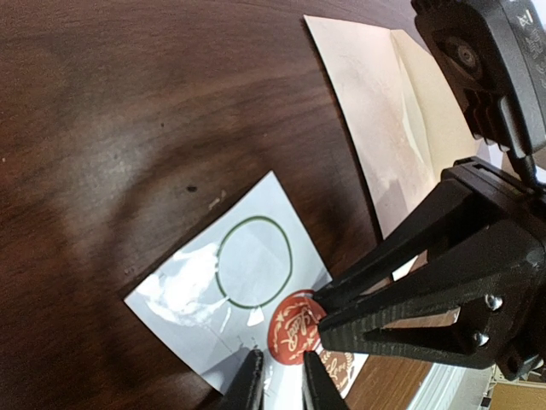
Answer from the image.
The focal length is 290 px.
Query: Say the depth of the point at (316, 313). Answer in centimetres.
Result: 11.3
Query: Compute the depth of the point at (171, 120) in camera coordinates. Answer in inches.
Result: 3.2
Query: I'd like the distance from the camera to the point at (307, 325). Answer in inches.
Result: 4.3
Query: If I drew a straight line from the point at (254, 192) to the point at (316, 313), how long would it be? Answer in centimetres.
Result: 5.5
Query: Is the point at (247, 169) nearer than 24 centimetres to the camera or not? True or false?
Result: True
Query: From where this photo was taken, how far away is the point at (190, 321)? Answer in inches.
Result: 3.2
